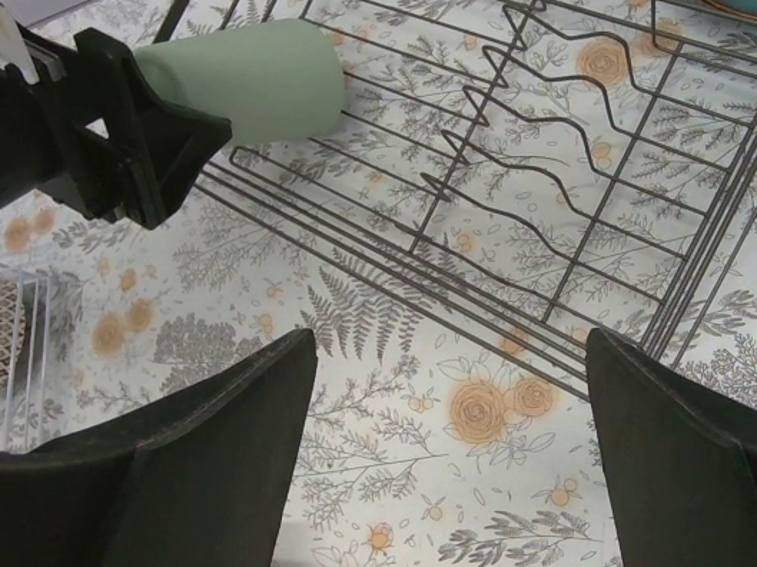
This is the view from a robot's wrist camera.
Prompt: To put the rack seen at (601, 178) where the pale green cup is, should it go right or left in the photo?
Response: Left.

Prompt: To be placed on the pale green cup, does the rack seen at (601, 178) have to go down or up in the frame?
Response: Up.

